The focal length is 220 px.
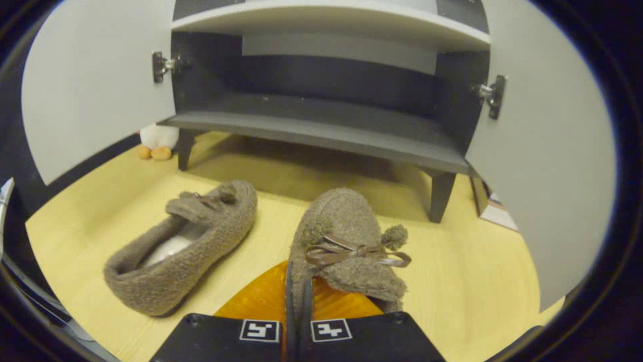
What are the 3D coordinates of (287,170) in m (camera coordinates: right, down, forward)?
(-0.063, -0.021, 0.387)

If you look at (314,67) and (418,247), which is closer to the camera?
(418,247)

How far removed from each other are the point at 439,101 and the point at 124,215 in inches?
24.92

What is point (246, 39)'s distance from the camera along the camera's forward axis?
0.393m

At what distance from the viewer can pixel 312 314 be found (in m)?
0.083

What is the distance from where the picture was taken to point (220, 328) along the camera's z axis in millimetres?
57

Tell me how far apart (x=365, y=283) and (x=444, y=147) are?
0.246m

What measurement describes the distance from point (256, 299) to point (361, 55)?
495 millimetres

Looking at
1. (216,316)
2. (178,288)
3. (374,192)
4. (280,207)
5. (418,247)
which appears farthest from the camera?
(374,192)

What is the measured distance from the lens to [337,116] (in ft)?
1.054

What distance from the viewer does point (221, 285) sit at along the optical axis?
0.181m

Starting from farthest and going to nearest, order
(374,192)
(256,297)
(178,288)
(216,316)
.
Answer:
(374,192), (178,288), (256,297), (216,316)

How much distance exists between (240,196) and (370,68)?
0.400m

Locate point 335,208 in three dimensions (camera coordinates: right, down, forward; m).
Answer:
(0.011, 0.023, 0.157)

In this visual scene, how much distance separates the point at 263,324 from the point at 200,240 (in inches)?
5.25

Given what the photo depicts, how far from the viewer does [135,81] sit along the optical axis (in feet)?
0.598

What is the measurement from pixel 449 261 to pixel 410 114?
12.28 inches

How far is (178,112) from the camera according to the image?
0.299 metres

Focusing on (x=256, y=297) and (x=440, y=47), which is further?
(x=440, y=47)

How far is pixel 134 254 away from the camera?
12.5 cm

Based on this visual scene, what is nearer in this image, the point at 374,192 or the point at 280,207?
the point at 280,207

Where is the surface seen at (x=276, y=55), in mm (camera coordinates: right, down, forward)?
(-94, -334, 415)

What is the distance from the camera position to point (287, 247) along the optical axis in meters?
0.242
